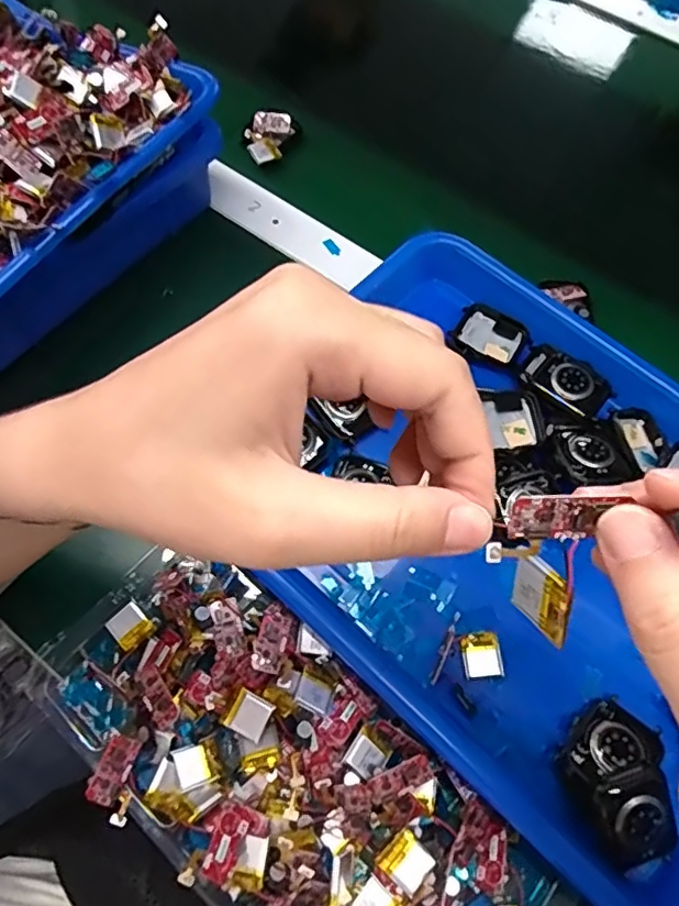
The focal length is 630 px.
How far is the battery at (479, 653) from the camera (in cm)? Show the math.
Endpoints: (477, 632), (485, 680)
True span ≈ 2.4 cm
Span in the image = √((485 - 477)² + (680 - 632)²) = 49 px
Depth = focal length · true span / span in the image = 630 · 2.4 / 49 = 30.9 cm
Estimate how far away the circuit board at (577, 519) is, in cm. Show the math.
Endpoints: (509, 505), (634, 502)
True span ≈ 3.0 cm
Span in the image = √((634 - 509)² + (505 - 502)²) = 125 px
Depth = focal length · true span / span in the image = 630 · 3.0 / 125 = 15.1 cm
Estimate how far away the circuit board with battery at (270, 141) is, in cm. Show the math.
Endpoints: (243, 133), (298, 133)
True span ≈ 4.3 cm
Span in the image = 298 - 243 = 55 px
Depth = focal length · true span / span in the image = 630 · 4.3 / 55 = 49.3 cm
